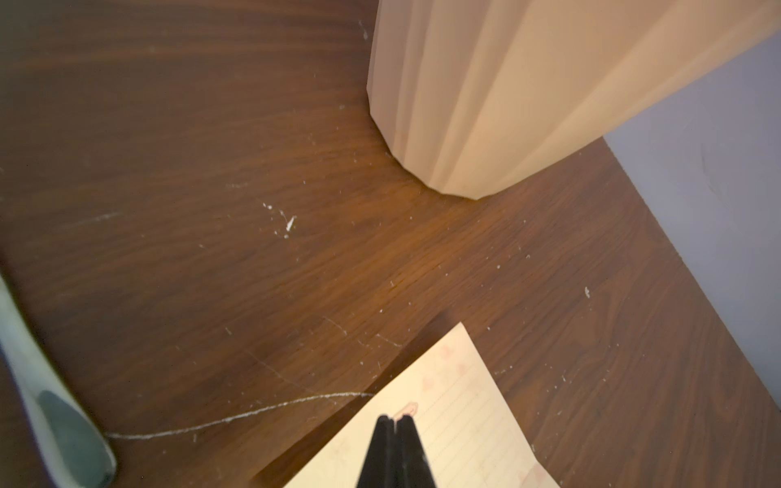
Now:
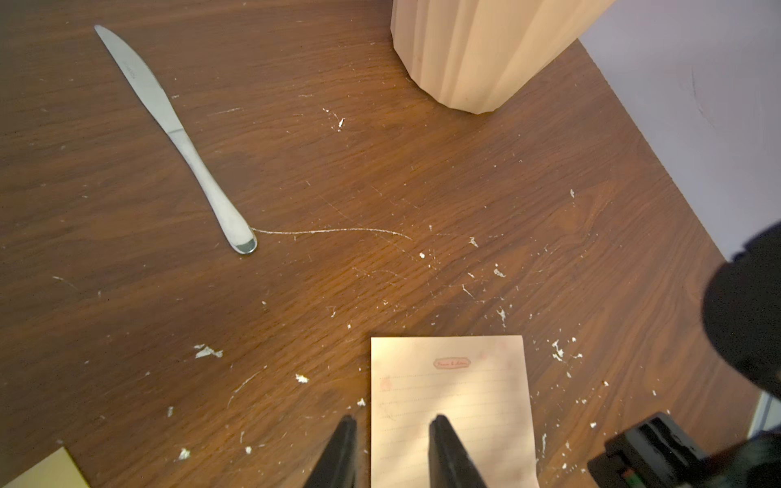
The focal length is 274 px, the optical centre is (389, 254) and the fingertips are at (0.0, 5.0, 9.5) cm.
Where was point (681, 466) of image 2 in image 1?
out of view
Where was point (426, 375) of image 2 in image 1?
out of view
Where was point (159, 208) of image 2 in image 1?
out of view
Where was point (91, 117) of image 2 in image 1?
out of view
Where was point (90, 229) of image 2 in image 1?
out of view
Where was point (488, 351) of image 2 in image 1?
out of view
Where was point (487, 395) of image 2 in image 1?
out of view
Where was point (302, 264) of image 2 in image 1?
[204, 486]
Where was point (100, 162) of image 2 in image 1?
out of view
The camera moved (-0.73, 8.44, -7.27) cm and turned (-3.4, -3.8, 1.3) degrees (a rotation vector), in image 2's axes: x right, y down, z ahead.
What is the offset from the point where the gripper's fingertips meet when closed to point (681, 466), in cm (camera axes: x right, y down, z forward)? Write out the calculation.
In image 1: out of view, so can't triangulate
Depth ≈ 14.3 cm
Right of the camera ≈ 15.4 cm
Down from the camera ≈ 10.4 cm
From the fingertips = (right, down, depth) − fingertips = (15.4, 10.4, 14.3) − (0.0, 5.0, 9.5) = (15.4, 5.4, 4.8) cm
Is that point where the fingertips would close? no
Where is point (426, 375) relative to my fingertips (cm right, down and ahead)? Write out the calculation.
In image 1: out of view, so can't triangulate
Depth ≈ 21.1 cm
Right of the camera ≈ 2.8 cm
Down from the camera ≈ 8.7 cm
From the fingertips = (right, down, depth) − fingertips = (2.8, 8.7, 21.1) − (0.0, 5.0, 9.5) = (2.8, 3.7, 11.6) cm
Is that point where the fingertips would close? no
